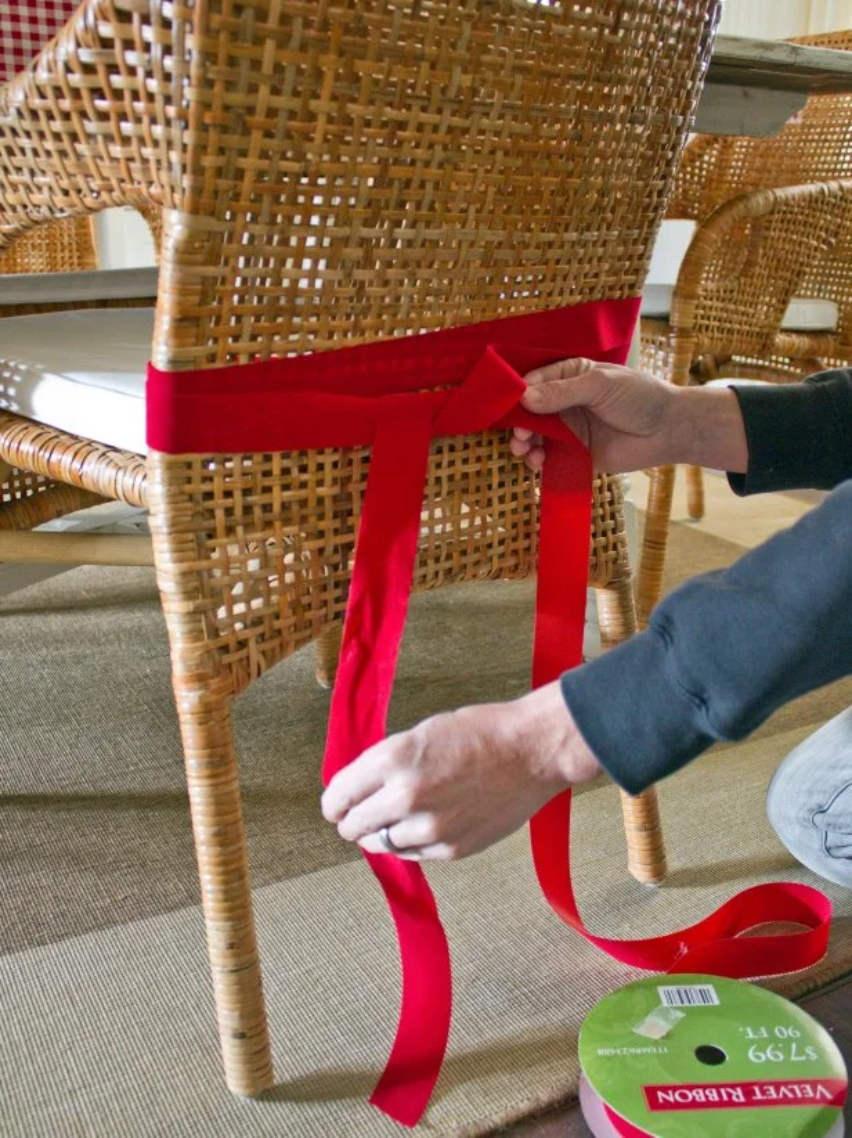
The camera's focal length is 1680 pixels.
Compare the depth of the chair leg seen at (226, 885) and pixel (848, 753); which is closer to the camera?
The chair leg seen at (226, 885)
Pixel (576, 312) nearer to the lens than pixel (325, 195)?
No
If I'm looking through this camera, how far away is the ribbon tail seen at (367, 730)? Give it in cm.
110.3 centimeters
